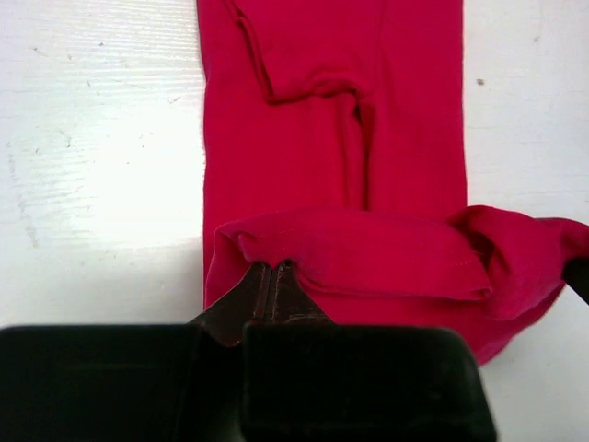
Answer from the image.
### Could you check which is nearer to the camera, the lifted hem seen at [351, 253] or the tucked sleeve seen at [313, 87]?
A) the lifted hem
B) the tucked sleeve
A

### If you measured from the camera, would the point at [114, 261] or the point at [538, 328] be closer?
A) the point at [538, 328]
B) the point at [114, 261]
B

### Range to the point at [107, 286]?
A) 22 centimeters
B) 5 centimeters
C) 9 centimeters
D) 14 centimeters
A

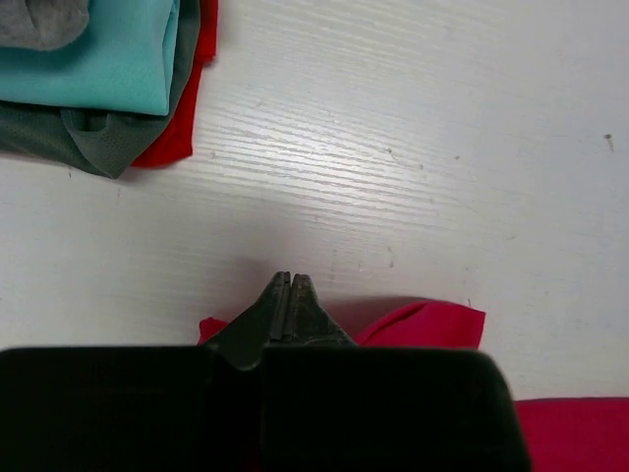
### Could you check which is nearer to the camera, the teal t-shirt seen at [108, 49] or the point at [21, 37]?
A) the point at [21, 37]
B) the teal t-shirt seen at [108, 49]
A

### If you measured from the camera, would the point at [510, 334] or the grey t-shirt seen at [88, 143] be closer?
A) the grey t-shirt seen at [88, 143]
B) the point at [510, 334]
A

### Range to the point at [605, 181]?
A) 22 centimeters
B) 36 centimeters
A

